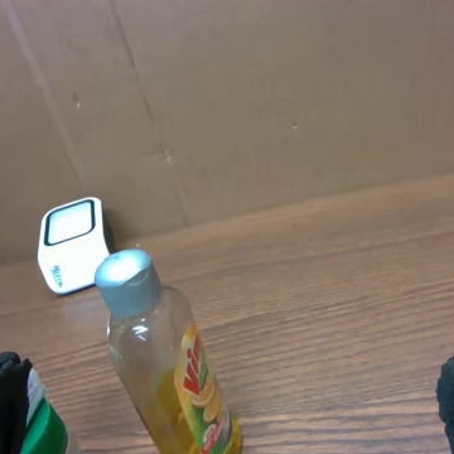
What's the forward offset of the bottle seen at 164,370 from the fingertips along the tool axis? Answer in a sentence. The along-axis distance from the fingertips to the bottle seen at 164,370 works out to 9.7 centimetres.
Would a move to the left bring the gripper in line with the bottle seen at 164,370? (yes/no) yes
